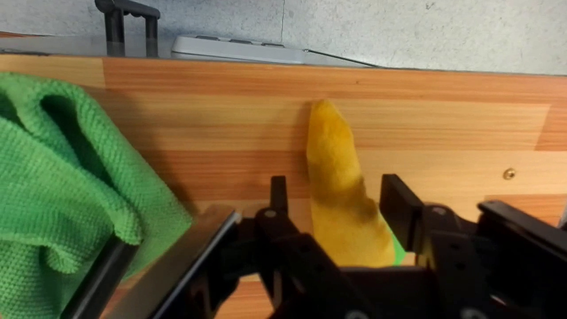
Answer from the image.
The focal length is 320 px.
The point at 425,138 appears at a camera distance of 18.3 cm.
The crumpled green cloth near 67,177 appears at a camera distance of 13.1 cm.
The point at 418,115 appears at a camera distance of 17.8 cm.
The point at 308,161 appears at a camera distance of 16.7 cm.
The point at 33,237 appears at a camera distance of 13.2 cm.
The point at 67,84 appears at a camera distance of 12.4 cm.
